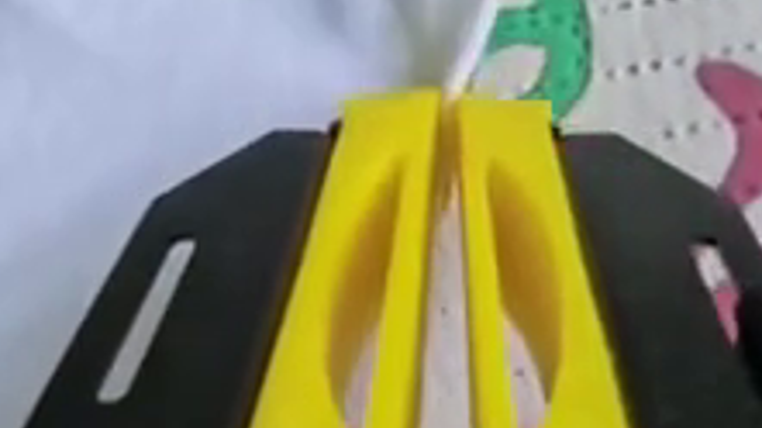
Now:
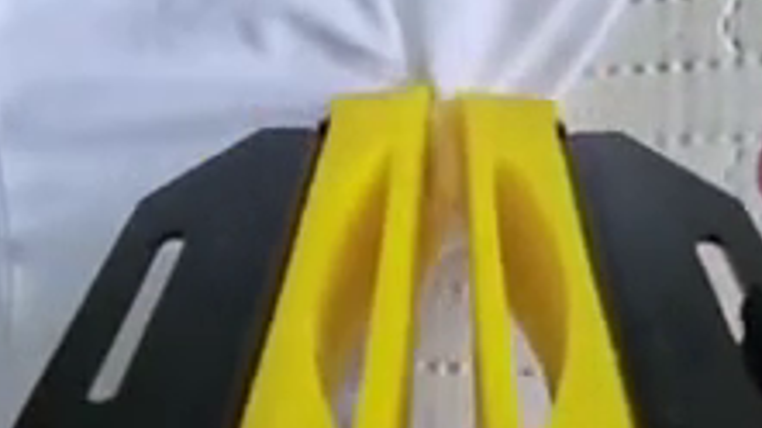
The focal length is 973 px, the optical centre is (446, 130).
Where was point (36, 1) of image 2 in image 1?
out of view
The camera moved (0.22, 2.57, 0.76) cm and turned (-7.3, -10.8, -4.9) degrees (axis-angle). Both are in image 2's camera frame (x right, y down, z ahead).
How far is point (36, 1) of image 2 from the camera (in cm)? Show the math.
In image 1: out of view, so can't triangulate
Depth by eye ≈ 25.7 cm
